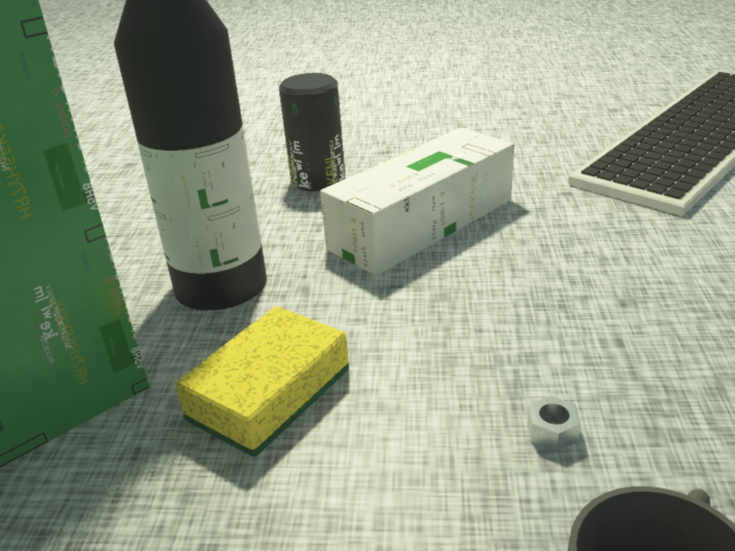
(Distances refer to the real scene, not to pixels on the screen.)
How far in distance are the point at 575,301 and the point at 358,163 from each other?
37.0cm

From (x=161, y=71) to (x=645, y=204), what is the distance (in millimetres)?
507

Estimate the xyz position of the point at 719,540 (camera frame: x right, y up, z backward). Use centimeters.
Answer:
(15.3, -11.5, -32.0)

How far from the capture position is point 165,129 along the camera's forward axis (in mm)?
568

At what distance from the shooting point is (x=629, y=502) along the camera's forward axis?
33.4cm

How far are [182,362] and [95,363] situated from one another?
0.08 metres

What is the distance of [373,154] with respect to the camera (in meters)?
0.93

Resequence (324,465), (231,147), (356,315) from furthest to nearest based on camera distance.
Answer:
1. (356,315)
2. (231,147)
3. (324,465)

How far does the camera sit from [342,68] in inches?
49.07

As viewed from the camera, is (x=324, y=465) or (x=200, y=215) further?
(x=200, y=215)

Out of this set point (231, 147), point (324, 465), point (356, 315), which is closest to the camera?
point (324, 465)

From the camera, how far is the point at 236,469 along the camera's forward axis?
500mm

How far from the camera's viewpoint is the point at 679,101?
38.54 inches

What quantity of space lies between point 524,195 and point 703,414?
35.5cm

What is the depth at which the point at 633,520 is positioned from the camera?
1.119ft

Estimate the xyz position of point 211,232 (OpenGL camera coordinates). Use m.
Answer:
(-0.131, 0.036, -0.619)

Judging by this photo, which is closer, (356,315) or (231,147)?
(231,147)

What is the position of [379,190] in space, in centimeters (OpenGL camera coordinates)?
(1.1, 8.1, -69.4)

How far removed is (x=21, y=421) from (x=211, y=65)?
29.2cm

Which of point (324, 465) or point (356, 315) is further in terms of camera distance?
point (356, 315)

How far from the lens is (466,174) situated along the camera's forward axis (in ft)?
2.40

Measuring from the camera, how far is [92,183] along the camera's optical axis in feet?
2.98

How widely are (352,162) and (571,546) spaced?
66.6 cm
